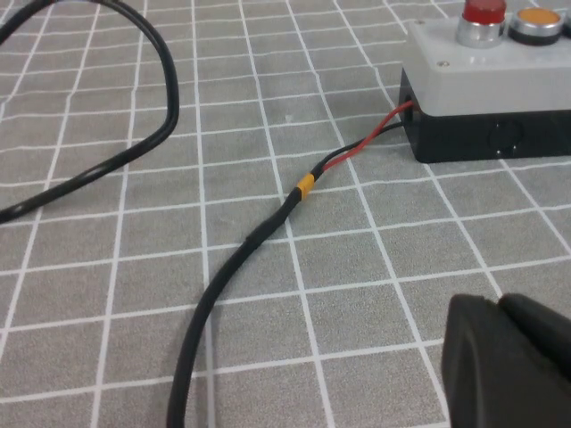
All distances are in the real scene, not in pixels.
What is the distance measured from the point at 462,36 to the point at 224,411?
0.824 ft

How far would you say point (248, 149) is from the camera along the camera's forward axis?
1.215 ft

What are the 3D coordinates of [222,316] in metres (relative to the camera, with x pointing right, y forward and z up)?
(-0.028, 0.267, -0.047)

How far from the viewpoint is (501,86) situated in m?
0.313

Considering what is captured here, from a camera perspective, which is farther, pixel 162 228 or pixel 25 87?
pixel 25 87

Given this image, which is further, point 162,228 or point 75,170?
point 75,170

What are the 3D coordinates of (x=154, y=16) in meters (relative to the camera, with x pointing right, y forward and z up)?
(-0.125, 0.547, 0.206)

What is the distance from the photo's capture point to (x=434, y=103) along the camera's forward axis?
0.321 meters

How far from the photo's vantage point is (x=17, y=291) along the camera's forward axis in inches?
11.24

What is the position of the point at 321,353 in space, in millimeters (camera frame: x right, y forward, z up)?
(19, 250, -61)

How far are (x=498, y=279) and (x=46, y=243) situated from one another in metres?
0.247

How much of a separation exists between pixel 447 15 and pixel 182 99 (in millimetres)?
274

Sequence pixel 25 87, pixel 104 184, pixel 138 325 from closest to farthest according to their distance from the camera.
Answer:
pixel 138 325
pixel 104 184
pixel 25 87

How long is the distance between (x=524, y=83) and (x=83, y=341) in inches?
10.84

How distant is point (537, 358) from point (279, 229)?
225mm

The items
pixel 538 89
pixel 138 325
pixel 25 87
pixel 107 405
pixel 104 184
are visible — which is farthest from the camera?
pixel 25 87

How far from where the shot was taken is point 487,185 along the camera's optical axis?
33.2cm

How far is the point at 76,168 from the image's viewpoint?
0.365 metres

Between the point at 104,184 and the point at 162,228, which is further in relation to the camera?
the point at 104,184

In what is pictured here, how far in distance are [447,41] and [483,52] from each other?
0.077 feet

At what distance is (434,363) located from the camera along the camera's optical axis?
0.800ft

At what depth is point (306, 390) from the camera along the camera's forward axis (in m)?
0.236

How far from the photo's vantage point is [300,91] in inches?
16.79
